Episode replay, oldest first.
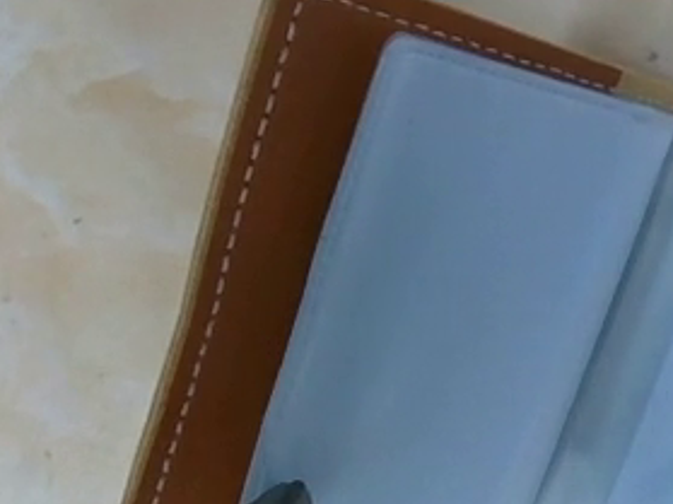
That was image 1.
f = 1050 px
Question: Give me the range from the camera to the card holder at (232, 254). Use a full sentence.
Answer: In this image, the depth of the card holder at (232, 254) is roughly 13.3 cm.

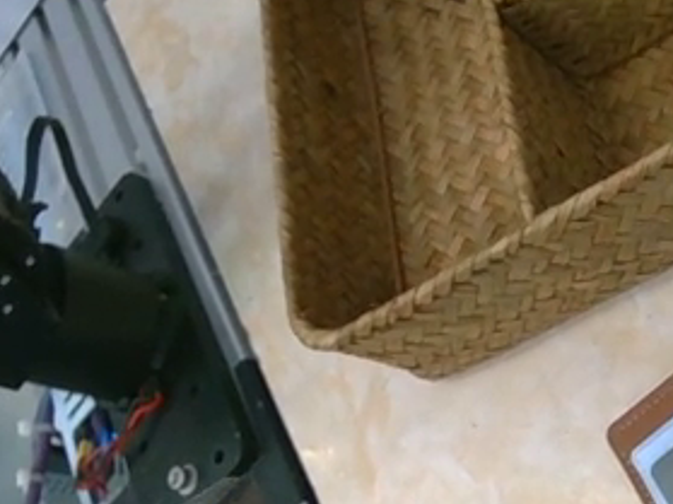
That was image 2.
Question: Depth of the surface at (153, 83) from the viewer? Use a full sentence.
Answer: From the viewpoint of this photo, the surface at (153, 83) is 61.1 cm away.

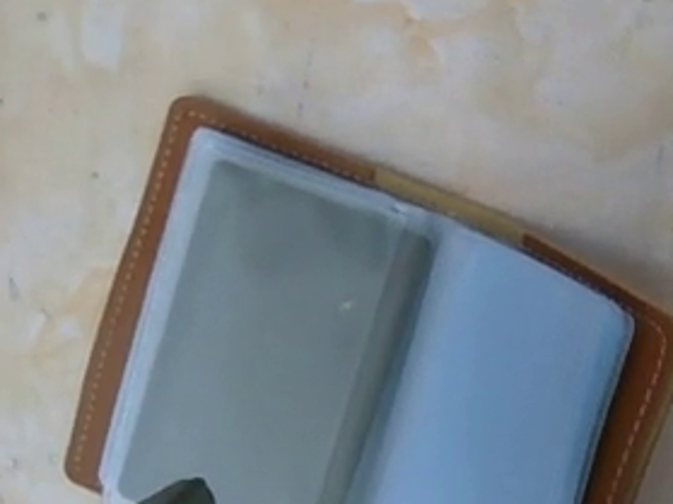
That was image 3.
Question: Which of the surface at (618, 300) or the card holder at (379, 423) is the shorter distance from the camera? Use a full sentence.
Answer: Depth-wise, of the surface at (618, 300) and the card holder at (379, 423), the nearer is the surface at (618, 300).

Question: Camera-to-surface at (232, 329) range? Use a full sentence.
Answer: The camera depth at the surface at (232, 329) is 25.2 cm.

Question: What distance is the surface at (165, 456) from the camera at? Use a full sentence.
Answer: In this image, the depth of the surface at (165, 456) is roughly 26.0 cm.

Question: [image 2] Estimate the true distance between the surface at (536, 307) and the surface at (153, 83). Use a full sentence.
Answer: Measured point to point, the surface at (536, 307) and the surface at (153, 83) are 33.7 cm apart.

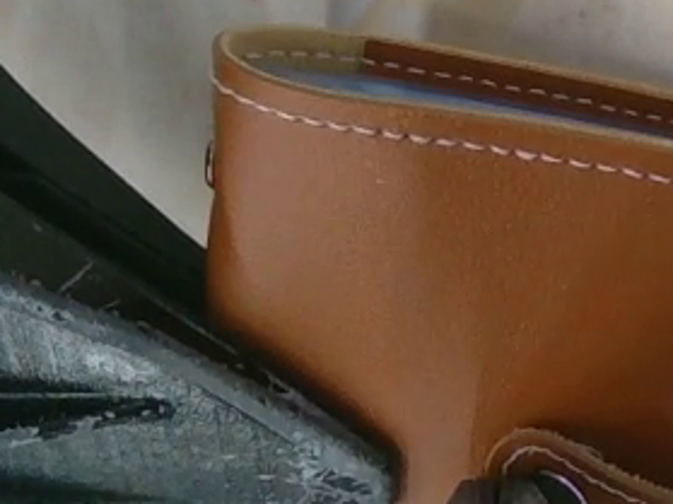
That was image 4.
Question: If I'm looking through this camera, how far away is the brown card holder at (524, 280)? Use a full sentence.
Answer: The brown card holder at (524, 280) lies at roughly 12.6 cm from the camera.

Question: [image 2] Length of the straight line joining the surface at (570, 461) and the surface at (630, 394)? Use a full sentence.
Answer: The real-world distance between the surface at (570, 461) and the surface at (630, 394) is approximately 3.1 cm.

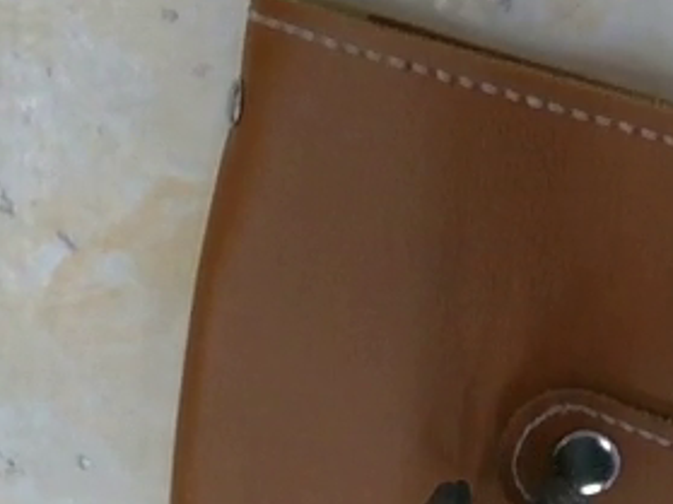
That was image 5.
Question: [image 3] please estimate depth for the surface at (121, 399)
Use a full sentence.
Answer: The estimated depth of the surface at (121, 399) from the camera is 27.0 cm.

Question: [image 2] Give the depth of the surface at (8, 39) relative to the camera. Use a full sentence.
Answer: The range from the camera to the surface at (8, 39) is 75.1 cm.

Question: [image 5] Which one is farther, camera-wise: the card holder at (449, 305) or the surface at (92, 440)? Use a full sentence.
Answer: Comparing the surface at (92, 440) and the card holder at (449, 305), the more distant object is the surface at (92, 440).

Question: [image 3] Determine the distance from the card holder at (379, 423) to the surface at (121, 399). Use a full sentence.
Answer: The actual distance between the card holder at (379, 423) and the surface at (121, 399) is close to 7.0 cm.

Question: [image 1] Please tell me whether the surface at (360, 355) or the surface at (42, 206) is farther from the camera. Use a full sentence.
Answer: Between the surface at (360, 355) and the surface at (42, 206), the one lying at greater depth is the surface at (42, 206).

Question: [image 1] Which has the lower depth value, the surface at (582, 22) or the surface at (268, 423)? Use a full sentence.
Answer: Between the surface at (582, 22) and the surface at (268, 423), the lens is nearest to the surface at (268, 423).

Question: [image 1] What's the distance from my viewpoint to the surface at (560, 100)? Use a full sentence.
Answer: The camera is separated from the surface at (560, 100) by 14.6 cm.

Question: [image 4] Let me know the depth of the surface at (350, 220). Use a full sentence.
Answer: Along the camera's viewing axis, the surface at (350, 220) is 12.9 cm out.

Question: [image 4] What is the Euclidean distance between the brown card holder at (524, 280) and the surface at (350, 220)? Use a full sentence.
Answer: The direct distance between the brown card holder at (524, 280) and the surface at (350, 220) works out to 2.2 cm.

